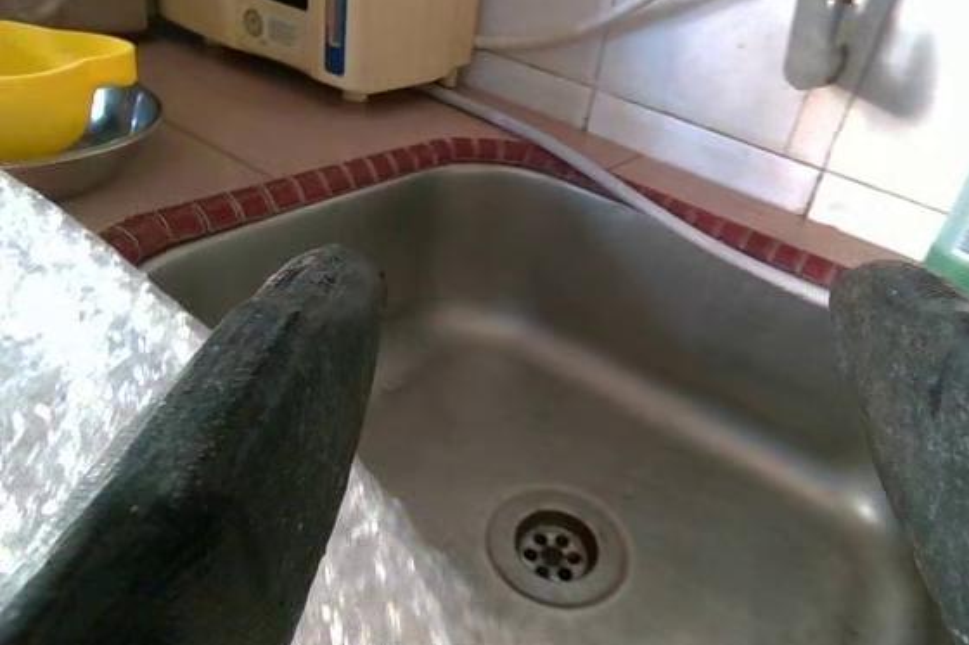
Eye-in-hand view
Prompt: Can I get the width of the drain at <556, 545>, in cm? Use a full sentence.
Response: The true width of the drain at <556, 545> is 8.1 cm.

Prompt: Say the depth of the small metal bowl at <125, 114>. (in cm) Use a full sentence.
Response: The range from the camera to the small metal bowl at <125, 114> is 35.6 cm.

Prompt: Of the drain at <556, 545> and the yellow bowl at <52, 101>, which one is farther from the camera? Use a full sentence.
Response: In this photo, of the yellow bowl at <52, 101> and the drain at <556, 545>, the more distant one is the drain.

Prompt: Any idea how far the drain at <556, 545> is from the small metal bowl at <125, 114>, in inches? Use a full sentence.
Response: The estimated distance from the small metal bowl at <125, 114> to the drain at <556, 545> is 13.3 in.

